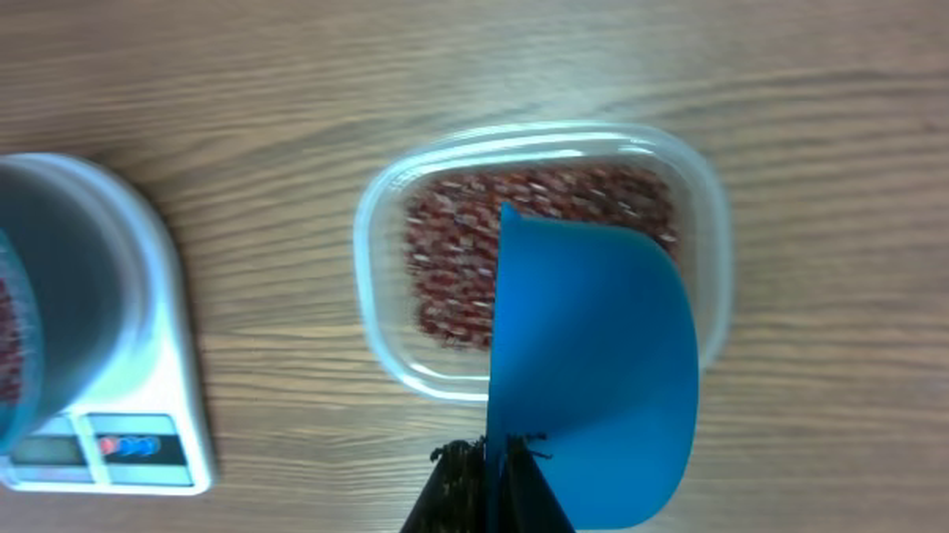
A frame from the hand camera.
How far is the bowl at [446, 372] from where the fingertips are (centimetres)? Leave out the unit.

16.7

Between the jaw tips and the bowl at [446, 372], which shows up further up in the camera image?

the bowl at [446, 372]

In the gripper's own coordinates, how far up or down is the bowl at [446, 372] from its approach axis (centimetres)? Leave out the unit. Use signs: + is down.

7.8

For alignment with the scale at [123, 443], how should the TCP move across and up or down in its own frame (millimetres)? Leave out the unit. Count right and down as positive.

-248, 163

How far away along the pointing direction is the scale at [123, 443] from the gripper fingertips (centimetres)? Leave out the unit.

18.4

